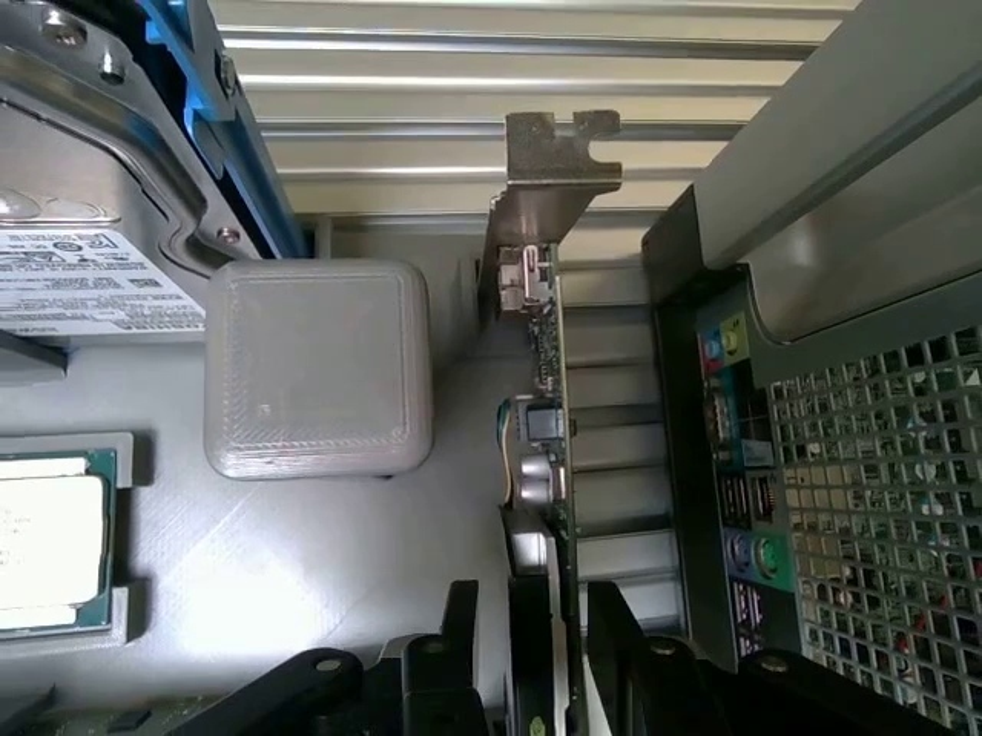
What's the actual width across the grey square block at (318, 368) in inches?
1.1 in
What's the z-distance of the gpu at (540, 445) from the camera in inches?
5.6 in
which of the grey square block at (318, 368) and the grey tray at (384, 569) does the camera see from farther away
the grey tray
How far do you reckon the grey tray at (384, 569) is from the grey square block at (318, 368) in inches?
5.8 in
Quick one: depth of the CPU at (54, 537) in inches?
7.0 in
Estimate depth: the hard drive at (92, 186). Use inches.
3.9 in
